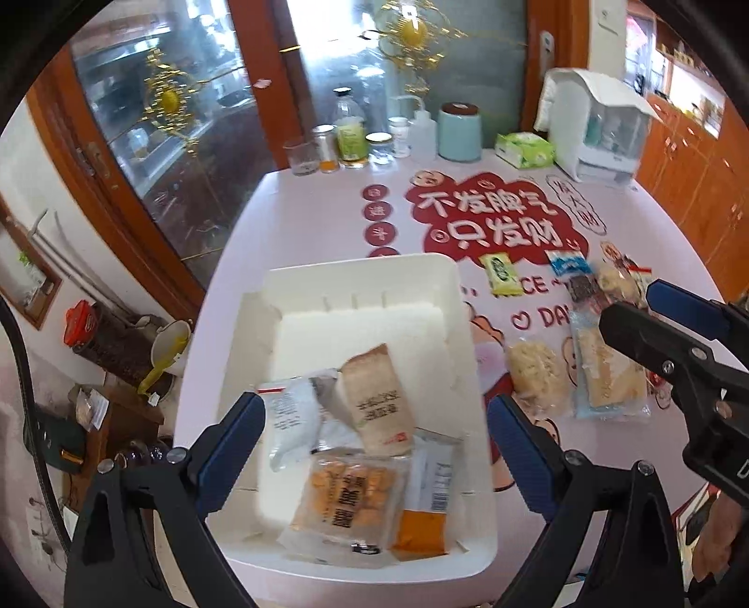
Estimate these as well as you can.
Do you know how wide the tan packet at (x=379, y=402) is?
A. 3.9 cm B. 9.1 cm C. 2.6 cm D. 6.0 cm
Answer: D. 6.0 cm
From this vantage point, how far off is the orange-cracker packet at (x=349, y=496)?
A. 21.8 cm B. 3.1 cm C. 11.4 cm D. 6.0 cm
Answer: A. 21.8 cm
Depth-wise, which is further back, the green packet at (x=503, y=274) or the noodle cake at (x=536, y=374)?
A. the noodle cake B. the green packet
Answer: B. the green packet
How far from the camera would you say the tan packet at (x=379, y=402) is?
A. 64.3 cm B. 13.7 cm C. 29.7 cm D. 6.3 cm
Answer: C. 29.7 cm
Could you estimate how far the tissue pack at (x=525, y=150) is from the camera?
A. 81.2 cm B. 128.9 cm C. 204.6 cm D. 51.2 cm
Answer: D. 51.2 cm
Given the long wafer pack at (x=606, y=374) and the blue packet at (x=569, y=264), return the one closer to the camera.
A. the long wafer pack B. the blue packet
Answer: A. the long wafer pack
